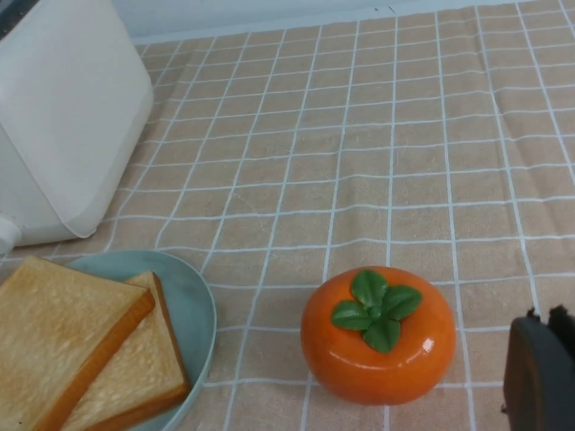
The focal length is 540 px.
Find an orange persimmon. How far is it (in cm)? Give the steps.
Location: (376, 322)
Edges: (300, 335), (455, 335)
Apparent size = 455 - 300 = 155 px
Real size ≈ 8.7 cm
Depth = focal length × real size / apparent size = 540 × 8.7 / 155 = 30.3 cm
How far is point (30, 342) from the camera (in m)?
0.355
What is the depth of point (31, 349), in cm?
35.1
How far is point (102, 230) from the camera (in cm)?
48.3
